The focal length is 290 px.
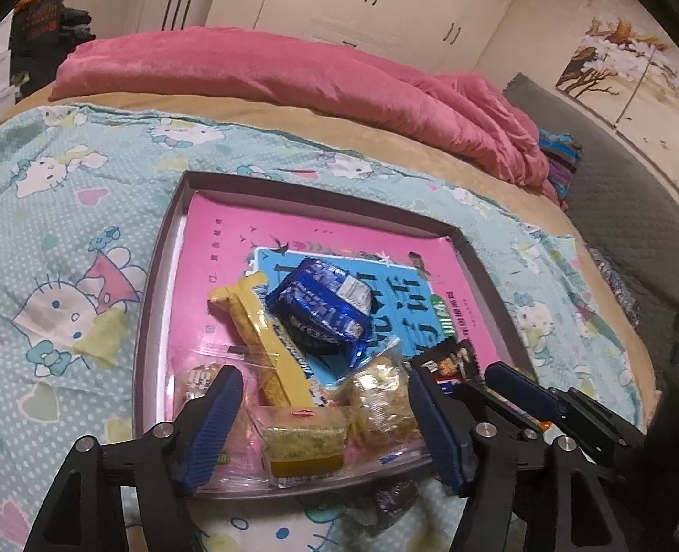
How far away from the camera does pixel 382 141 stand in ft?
1.68

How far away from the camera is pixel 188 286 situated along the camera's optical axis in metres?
0.17

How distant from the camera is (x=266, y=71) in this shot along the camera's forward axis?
424mm

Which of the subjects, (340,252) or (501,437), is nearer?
(501,437)

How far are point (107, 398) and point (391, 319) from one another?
206 mm

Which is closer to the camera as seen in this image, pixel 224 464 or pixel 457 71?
pixel 224 464

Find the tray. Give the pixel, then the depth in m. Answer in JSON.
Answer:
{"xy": [152, 310], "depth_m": 0.140}

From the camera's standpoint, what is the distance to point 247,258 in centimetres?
21.2

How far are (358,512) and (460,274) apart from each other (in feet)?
0.86

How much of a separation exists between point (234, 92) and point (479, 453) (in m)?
0.54

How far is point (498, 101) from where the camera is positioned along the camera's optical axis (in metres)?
0.80

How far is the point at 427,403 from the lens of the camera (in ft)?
0.30

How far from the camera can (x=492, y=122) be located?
2.589 ft

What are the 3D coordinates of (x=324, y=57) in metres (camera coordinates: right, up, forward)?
(-0.027, 0.473, 0.509)

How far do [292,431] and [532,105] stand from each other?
7.361 feet

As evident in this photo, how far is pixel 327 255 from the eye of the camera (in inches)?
9.83

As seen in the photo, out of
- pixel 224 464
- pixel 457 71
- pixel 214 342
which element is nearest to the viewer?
pixel 224 464

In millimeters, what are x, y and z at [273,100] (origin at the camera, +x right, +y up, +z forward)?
(-113, 313, 446)
